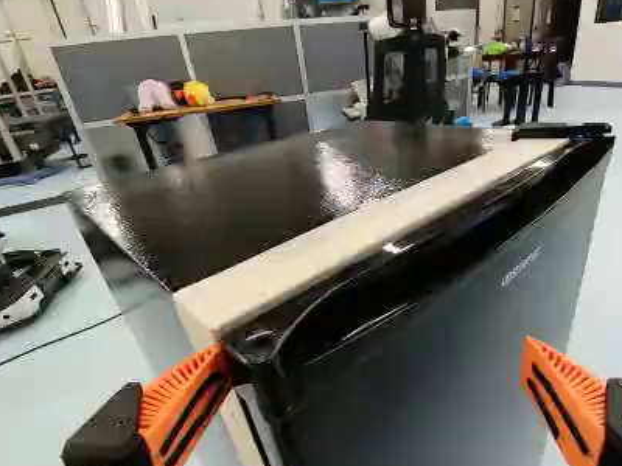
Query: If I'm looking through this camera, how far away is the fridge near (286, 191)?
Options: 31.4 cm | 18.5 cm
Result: 31.4 cm
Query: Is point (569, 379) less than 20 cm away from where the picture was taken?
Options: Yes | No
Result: Yes
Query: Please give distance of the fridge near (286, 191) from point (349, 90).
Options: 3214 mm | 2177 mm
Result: 3214 mm
